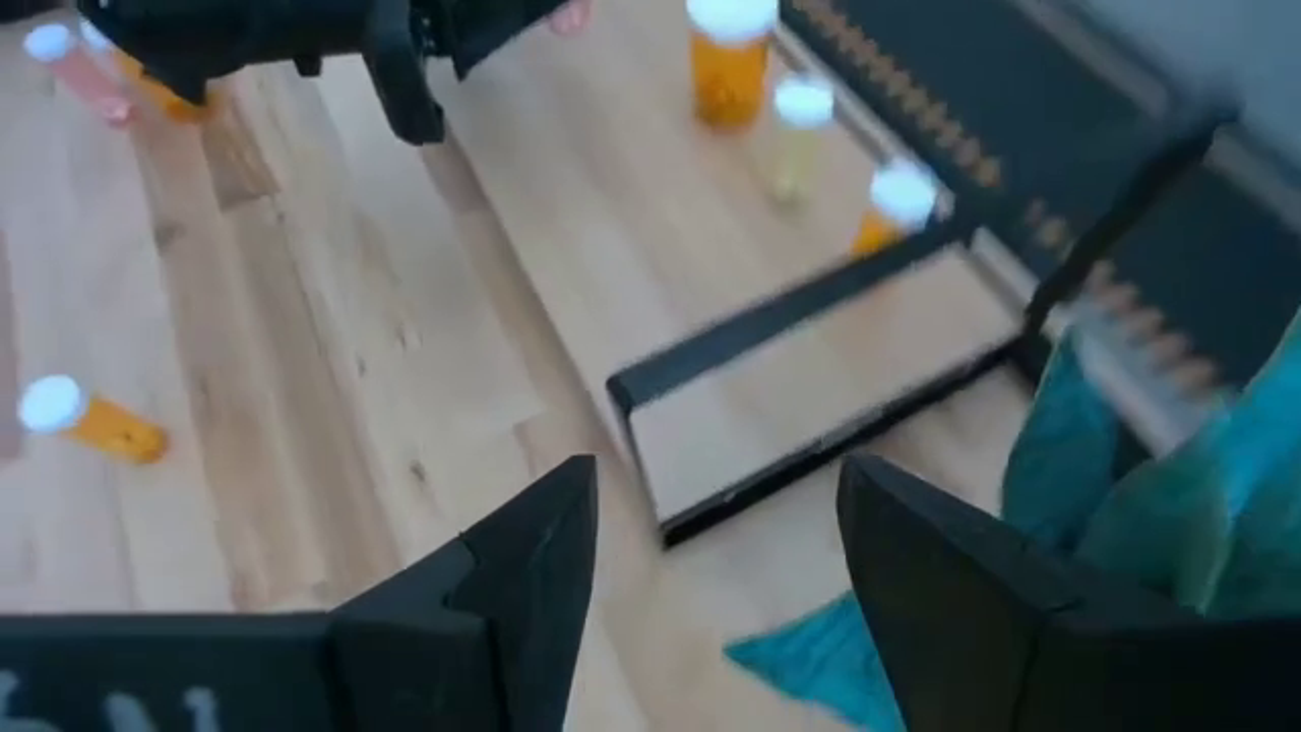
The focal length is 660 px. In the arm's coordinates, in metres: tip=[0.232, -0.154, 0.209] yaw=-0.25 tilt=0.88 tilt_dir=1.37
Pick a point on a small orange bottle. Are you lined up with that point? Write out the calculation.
Small orange bottle: at (62, 409)
Where the gripper would land if it went straight down: (708, 646)
Gap right in the image ≈ -0.293 m
Gap up in the image ≈ 0.092 m
Image right, in the arm's axes = (cos(yaw), sin(yaw)) = (cos(-0.25), sin(-0.25)) = (0.969, -0.247)
Image up, in the arm's axes = (-sin(yaw), cos(yaw)) = (0.247, 0.969)
Move = gap right × image right + gap up × image up = -0.293 × (0.969, -0.247) + 0.092 × (0.247, 0.969) = (-0.261, 0.162) m
Goal = tip + move = (0.232, -0.154) + (-0.261, 0.162) = (-0.029, 0.008) m
Length of the move = √((-0.261)² + 0.162²) = 0.307 m
Lined up (within 0.02 m)? 0.307 ≥ 0.02, so no
